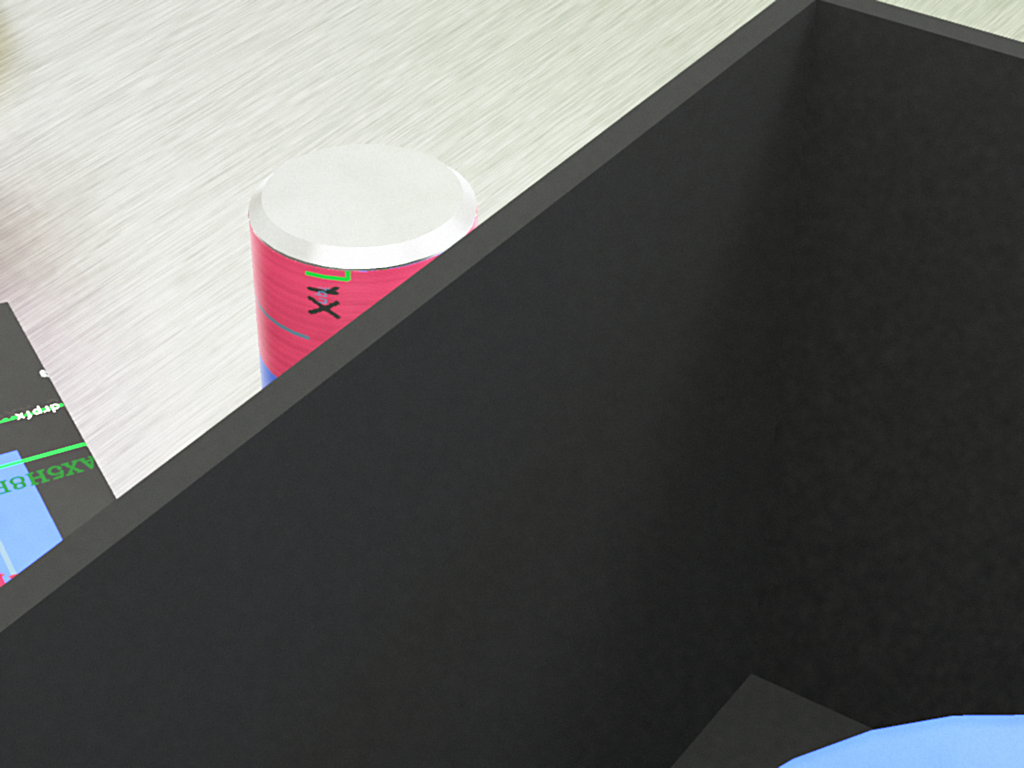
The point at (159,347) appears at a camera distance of 78cm.
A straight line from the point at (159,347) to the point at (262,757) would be 38cm long.
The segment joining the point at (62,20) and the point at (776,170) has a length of 54cm.
